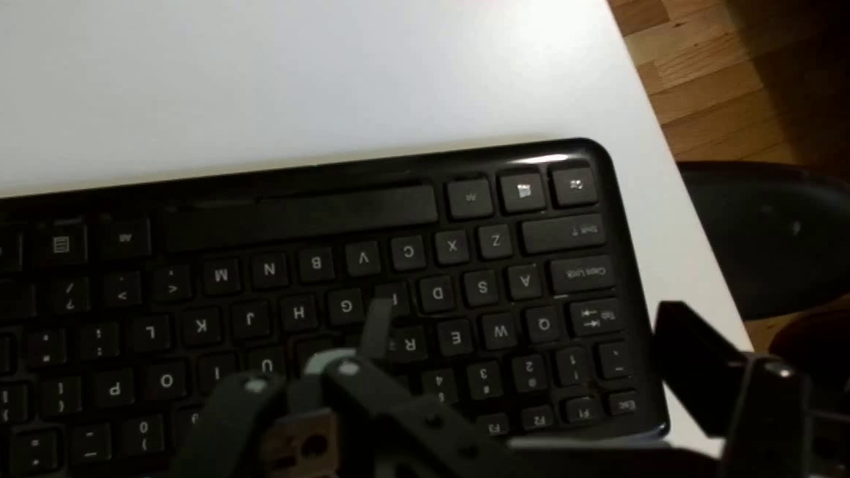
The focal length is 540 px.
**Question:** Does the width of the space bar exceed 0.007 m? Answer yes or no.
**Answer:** yes

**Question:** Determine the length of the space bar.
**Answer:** 0.112 m

